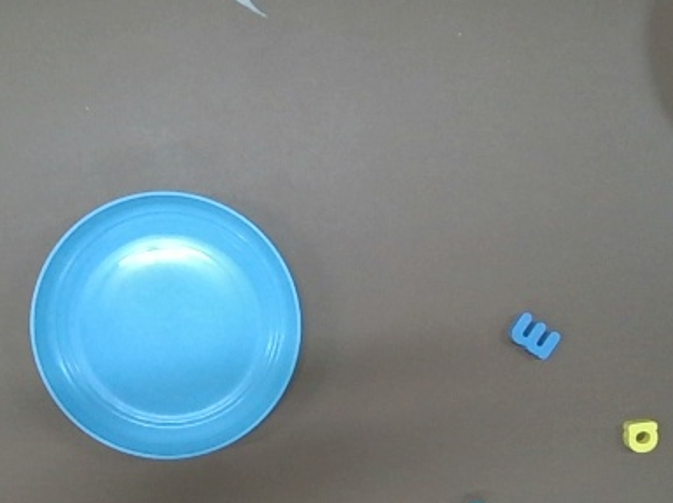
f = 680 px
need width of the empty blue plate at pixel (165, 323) 20 centimeters.
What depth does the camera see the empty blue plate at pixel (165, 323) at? 51 centimeters.
